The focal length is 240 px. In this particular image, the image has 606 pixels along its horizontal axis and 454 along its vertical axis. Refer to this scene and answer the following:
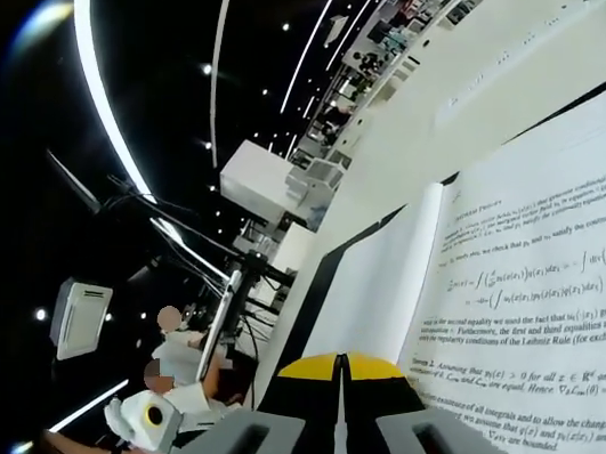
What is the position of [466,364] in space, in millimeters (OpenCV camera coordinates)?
(54, 46, 58)

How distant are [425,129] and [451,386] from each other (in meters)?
0.29

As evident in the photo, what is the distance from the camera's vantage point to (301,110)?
207.09 inches

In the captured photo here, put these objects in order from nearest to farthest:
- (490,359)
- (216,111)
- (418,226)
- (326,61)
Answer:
(490,359)
(418,226)
(216,111)
(326,61)

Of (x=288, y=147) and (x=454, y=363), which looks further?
(x=288, y=147)

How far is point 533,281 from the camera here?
0.05 metres

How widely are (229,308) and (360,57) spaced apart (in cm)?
562.5

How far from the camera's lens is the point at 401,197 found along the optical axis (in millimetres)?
225

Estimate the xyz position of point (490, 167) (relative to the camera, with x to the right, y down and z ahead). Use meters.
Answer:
(0.094, -0.034, 0.094)

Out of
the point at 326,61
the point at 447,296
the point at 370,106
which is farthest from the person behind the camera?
the point at 326,61

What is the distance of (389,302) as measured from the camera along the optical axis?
0.440 feet

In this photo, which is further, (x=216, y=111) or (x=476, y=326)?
(x=216, y=111)

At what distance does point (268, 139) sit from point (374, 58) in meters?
3.07

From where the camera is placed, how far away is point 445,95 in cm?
24.6

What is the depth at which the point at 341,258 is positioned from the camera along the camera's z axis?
0.31 m

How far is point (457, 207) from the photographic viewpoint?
0.11 metres

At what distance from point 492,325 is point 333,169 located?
3138 millimetres

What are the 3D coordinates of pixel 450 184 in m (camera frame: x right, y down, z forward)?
(0.092, -0.030, 0.131)

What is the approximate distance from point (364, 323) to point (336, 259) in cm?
17.5

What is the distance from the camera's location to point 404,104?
1.521 feet

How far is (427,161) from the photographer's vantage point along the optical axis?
208mm

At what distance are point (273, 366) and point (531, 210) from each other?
15.61 inches
